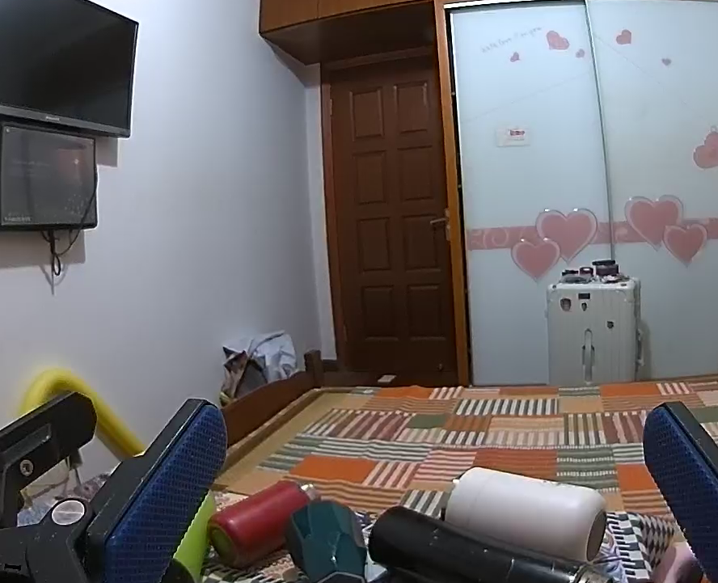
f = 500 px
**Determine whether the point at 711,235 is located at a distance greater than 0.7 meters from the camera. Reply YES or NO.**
YES

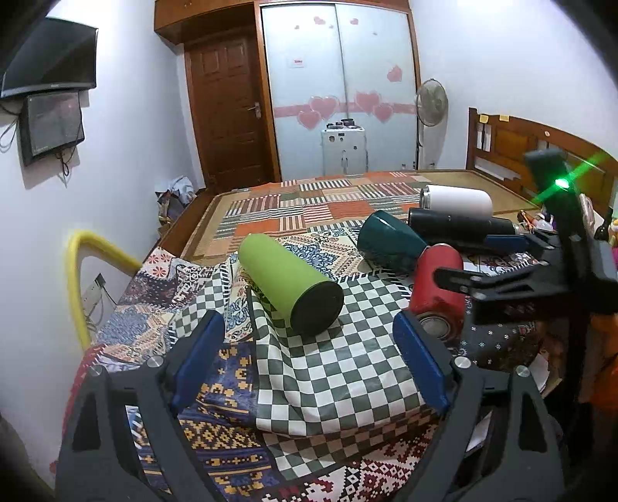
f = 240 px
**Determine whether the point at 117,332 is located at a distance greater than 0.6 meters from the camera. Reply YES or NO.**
NO

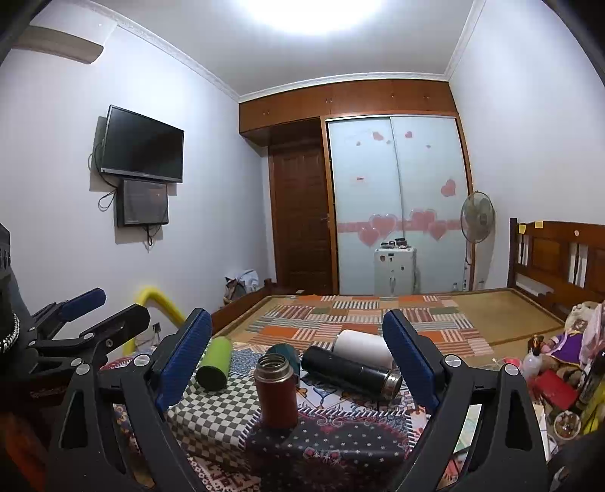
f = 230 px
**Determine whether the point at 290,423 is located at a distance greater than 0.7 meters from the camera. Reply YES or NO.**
NO

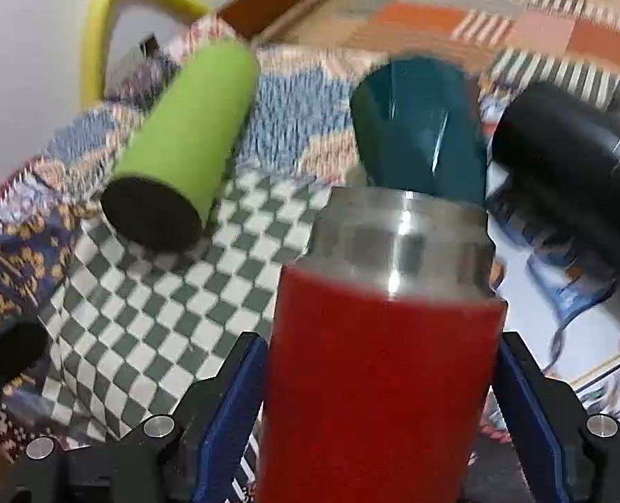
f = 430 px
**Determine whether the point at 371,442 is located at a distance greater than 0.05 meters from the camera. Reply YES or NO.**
YES

